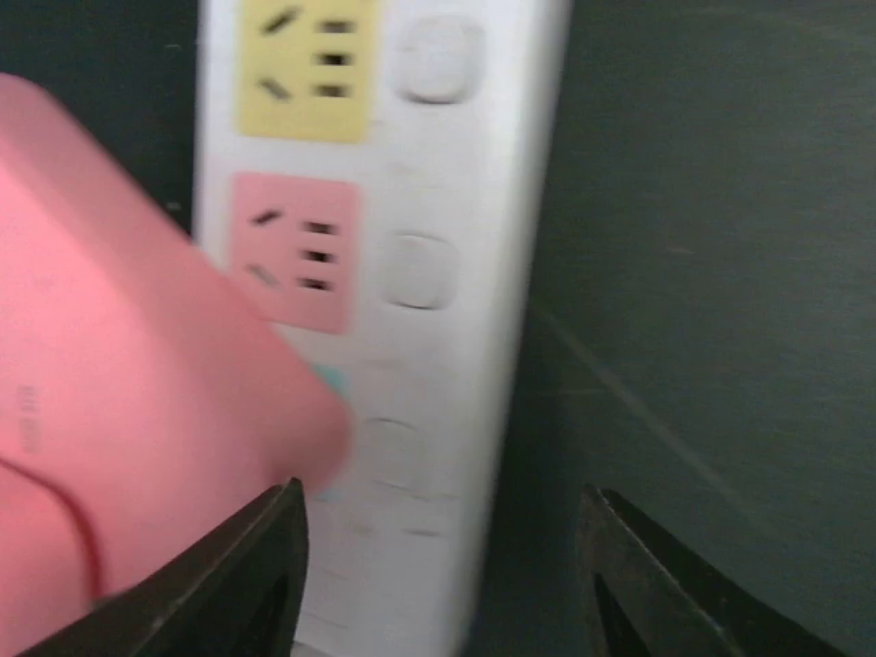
**Question:** Along the approach vector, what's the offset from the TCP to the socket at [308, 48]?
**Answer:** 56 mm

**Question:** What distance along the pointing axis separates the jaws from the pink adapter at [156, 404]?
**Answer:** 14 mm

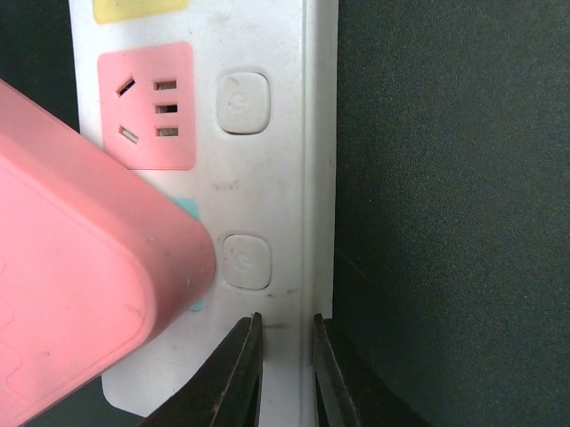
**Question:** Along the approach vector, what's the offset from the TCP to the white square button at [244, 102]?
**Answer:** 16 mm

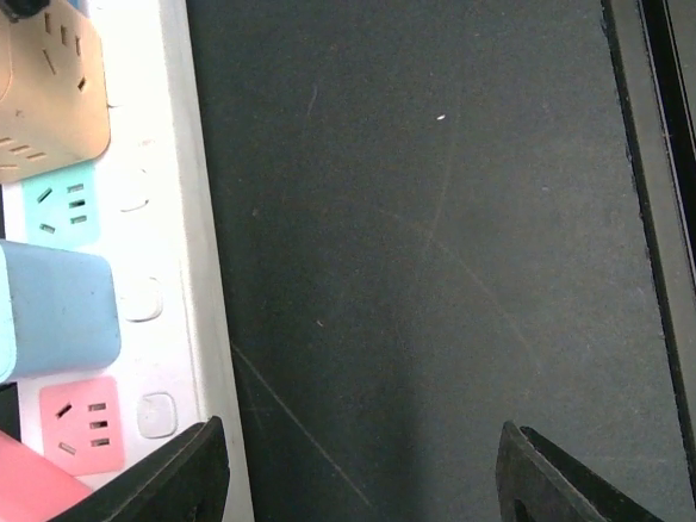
**Question:** Along the approach vector, what's the offset from the TCP to the socket at [81, 432]?
**Answer:** 55 mm

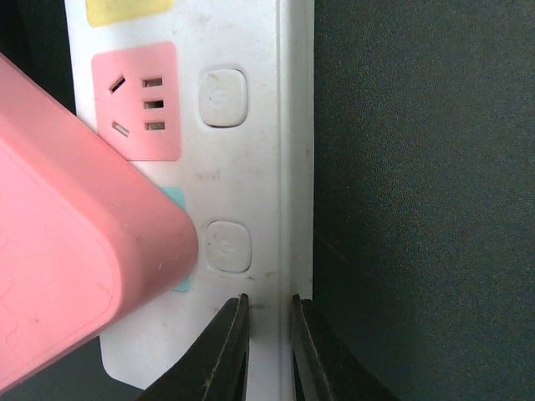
**Question:** Along the approach vector, what's the offset from the TCP to the socket at [135, 79]?
**Answer:** 29 mm

